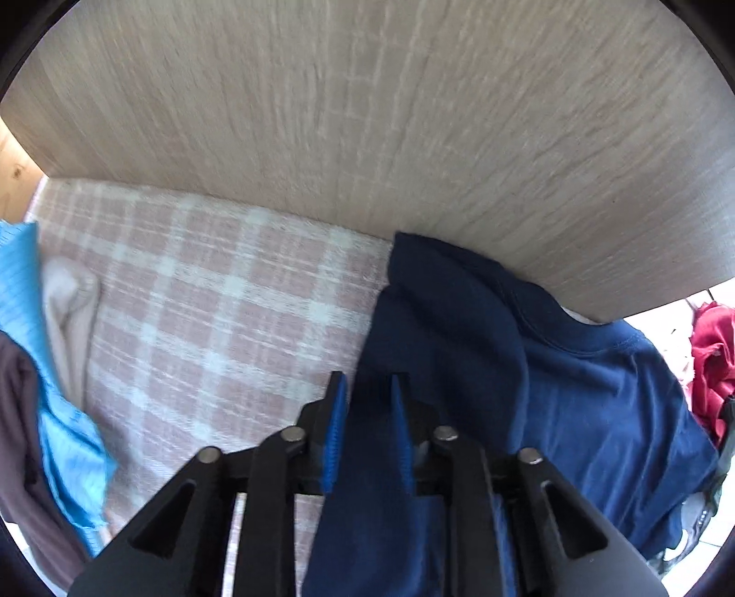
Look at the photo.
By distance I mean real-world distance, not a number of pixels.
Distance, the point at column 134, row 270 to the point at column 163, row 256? 1.4 in
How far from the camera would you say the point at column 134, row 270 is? 7.2 in
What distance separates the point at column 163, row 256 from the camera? 7.4 in
